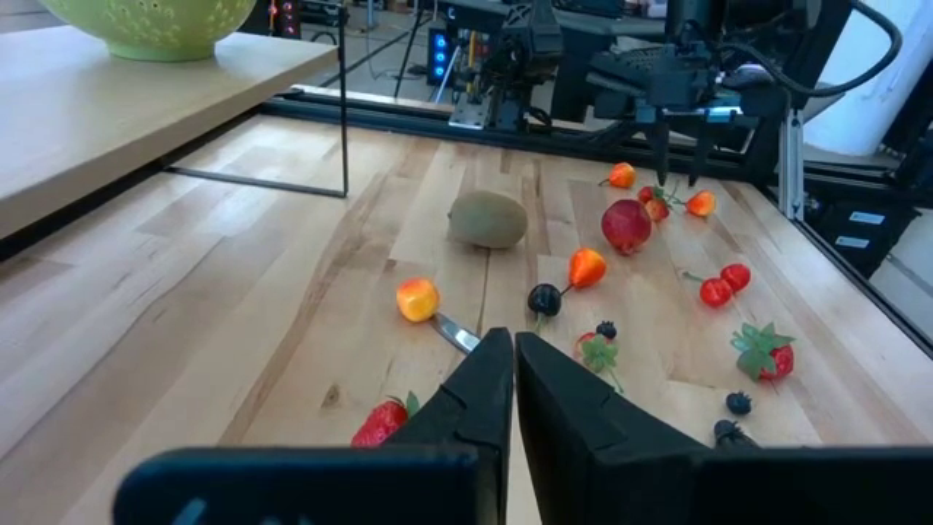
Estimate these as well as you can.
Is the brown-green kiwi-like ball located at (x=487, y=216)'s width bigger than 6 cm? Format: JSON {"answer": true}
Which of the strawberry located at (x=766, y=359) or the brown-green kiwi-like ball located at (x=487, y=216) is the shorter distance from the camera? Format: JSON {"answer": "strawberry"}
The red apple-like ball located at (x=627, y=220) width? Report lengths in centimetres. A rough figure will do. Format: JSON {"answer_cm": 5}
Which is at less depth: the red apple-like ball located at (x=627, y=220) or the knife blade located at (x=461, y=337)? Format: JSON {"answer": "knife blade"}
